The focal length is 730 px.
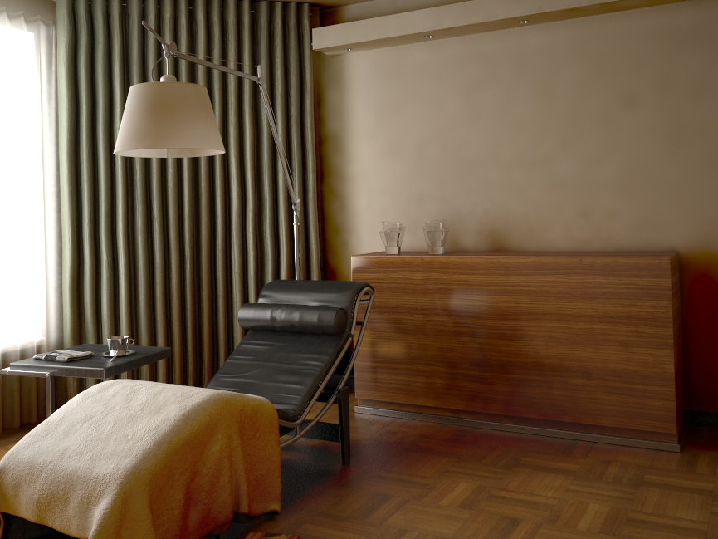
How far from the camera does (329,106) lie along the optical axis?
4.69 m

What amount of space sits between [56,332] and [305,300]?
62.9 inches

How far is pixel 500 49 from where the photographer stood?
4138 millimetres

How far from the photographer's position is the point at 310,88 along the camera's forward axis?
4502mm

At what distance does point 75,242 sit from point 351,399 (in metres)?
1.88

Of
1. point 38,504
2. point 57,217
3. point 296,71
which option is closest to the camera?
point 38,504

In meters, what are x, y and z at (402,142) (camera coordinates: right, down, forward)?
(0.27, -0.78, 4.48)

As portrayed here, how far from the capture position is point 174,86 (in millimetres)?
2804

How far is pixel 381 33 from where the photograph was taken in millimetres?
4225

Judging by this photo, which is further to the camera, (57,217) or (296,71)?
(296,71)

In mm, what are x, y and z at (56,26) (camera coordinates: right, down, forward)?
(-1813, -1445, 4221)

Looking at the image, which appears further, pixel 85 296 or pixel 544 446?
pixel 85 296

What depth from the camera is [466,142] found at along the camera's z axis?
169 inches

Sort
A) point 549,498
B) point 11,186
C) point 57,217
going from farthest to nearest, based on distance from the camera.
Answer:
point 57,217 > point 11,186 > point 549,498

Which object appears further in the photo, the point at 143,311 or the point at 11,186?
the point at 143,311

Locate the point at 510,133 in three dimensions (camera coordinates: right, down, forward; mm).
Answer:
(867, -776, 4156)

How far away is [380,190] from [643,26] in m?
1.75

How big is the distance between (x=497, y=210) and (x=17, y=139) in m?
2.73

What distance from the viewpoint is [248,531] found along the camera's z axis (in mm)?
2746

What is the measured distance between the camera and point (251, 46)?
4463 mm

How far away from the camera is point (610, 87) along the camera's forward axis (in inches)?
153

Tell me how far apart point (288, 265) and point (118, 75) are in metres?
1.51

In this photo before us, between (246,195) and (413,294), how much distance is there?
4.01ft
